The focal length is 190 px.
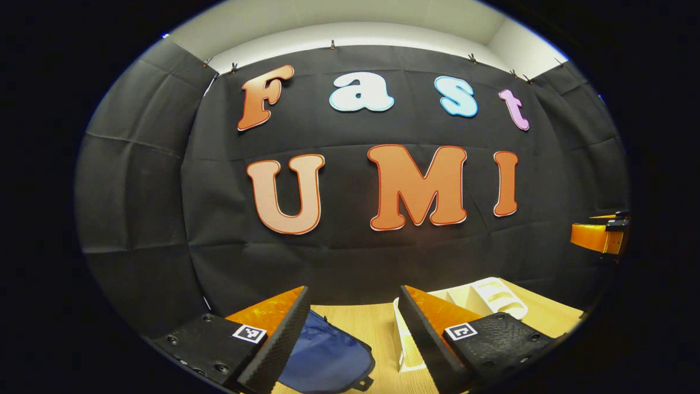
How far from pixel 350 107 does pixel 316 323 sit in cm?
94.6

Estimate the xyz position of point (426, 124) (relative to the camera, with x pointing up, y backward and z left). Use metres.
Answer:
(0.359, -0.701, -0.329)

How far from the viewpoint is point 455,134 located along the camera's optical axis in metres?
0.69

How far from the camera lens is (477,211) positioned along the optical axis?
0.68 meters

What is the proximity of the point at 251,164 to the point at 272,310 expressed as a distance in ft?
2.71

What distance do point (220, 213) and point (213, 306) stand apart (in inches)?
22.46

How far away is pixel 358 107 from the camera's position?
2.355 feet

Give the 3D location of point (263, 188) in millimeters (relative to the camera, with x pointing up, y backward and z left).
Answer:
(43, -767, 387)

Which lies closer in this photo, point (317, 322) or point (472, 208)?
point (317, 322)

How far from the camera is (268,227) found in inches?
30.73

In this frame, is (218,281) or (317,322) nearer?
(317,322)

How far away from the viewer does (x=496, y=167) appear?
0.67m

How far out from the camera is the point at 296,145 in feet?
2.45

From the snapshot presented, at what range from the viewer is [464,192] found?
2.253ft

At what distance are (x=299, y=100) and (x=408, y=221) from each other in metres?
0.78

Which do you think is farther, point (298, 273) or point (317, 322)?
point (298, 273)

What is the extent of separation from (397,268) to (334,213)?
37.0 cm

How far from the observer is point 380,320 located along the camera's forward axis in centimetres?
61.8

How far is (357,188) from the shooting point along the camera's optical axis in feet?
2.38

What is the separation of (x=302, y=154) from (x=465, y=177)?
706 mm

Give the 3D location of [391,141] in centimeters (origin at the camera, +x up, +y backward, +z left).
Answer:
(25.4, -70.8, -16.6)
